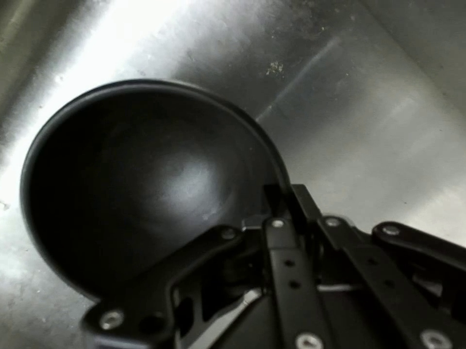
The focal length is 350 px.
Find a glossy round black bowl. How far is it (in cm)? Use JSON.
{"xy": [153, 161], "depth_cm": 20.9}
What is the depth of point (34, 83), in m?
0.23
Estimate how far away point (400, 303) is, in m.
0.08
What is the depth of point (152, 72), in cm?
23.4
